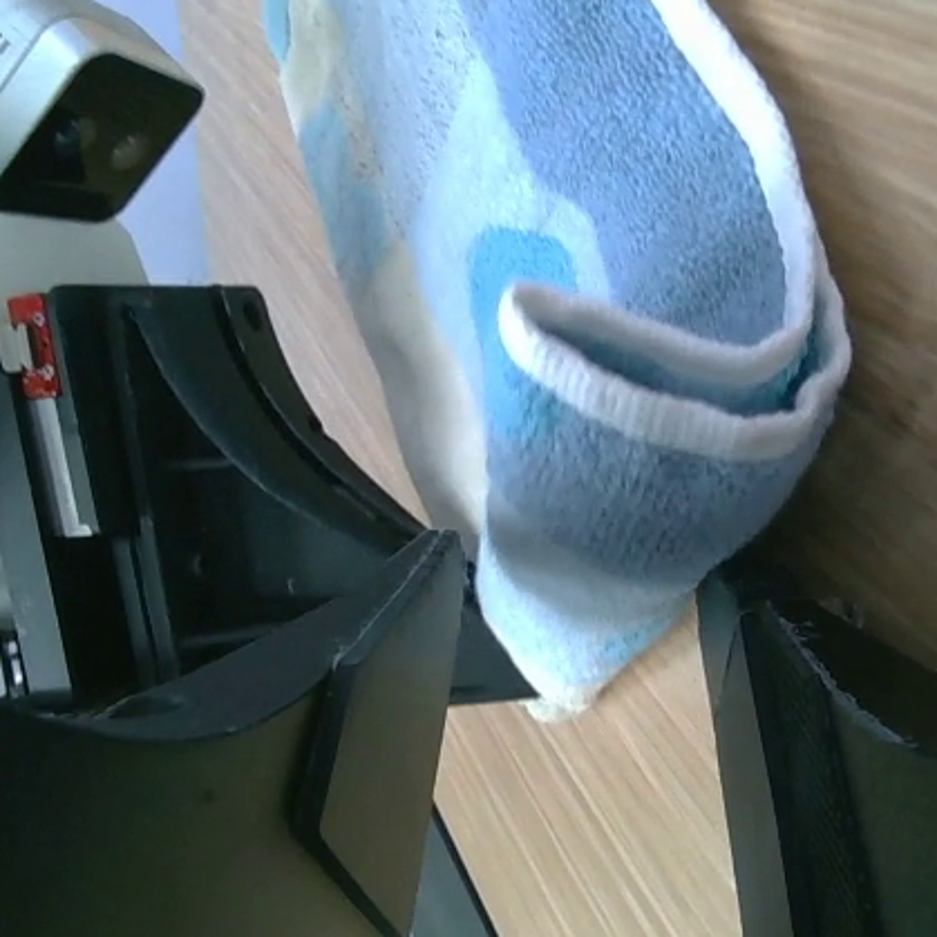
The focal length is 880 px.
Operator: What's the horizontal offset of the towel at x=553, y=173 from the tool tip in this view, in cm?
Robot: 0.5 cm left.
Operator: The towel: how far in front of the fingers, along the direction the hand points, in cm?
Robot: Approx. 5.7 cm.
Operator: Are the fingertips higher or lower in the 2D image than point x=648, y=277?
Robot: Lower.
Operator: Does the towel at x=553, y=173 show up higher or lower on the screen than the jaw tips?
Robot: Higher.
